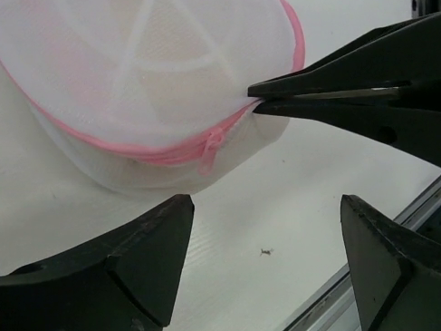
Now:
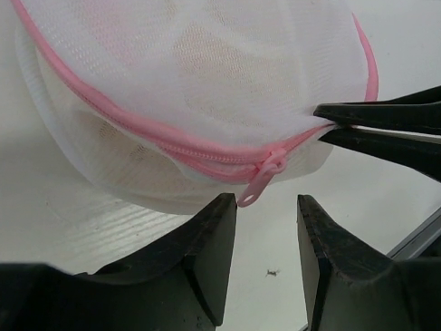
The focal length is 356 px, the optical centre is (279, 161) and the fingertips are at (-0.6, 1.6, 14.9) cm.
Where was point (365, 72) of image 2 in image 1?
[292, 48]
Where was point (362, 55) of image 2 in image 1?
[290, 35]
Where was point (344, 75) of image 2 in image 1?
[270, 57]
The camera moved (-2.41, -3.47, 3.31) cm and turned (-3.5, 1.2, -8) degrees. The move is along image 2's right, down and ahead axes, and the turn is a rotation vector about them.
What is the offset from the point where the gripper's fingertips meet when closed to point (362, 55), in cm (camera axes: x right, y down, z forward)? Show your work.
Same point in image 1: (290, 35)
Lens distortion: small
Without the rotation = (290, 35) rotated by (3.5, -1.2, 8) degrees = (302, 12)
Parallax in x = 302 − 362 = -60 px
Pixels from centre = 302 − 279 = 23 px
Depth = (focal length × move right − pixels from centre × move ahead) ÷ parallax = (356 × (-2.41) − 23 × 3.31) ÷ (-60) = (-857.96 − 76.13) ÷ (-60) = -934.09 ÷ (-60) = 15.6 cm
Right of the camera = (x − centre x) × depth ÷ focal length = (362 − 279) × 15.6 ÷ 356 = 3.6 cm
Down from the camera = (y − centre y) × depth ÷ focal length = (55 − 161) × 15.6 ÷ 356 = -4.6 cm
From the fingertips = (right, down, depth) − fingertips = (3.6, -4.6, 15.6) − (-0.6, 1.6, 14.9) = (4.2, -6.2, 0.7) cm
If I closed now, would that point be between the fingertips? no
